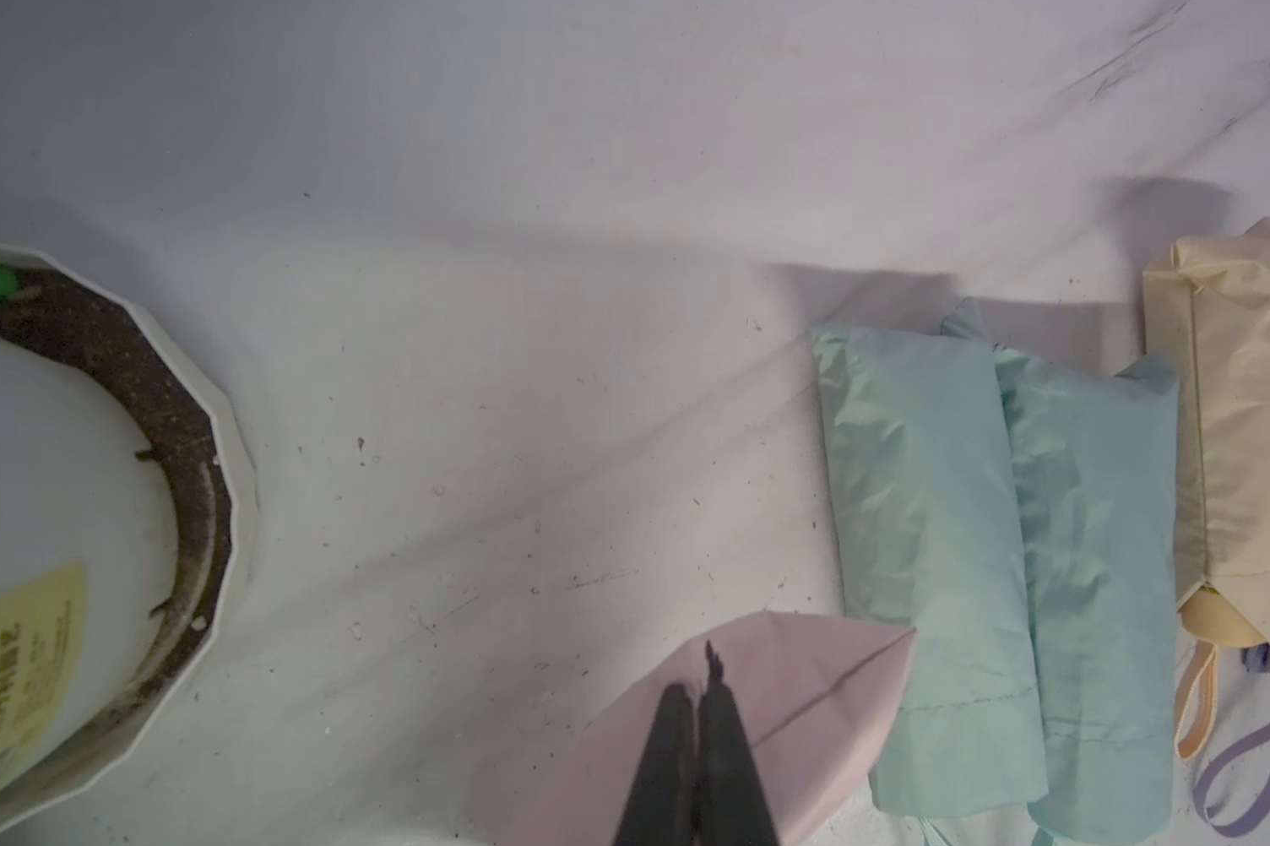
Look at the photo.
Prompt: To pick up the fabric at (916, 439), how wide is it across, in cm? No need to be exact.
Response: 7

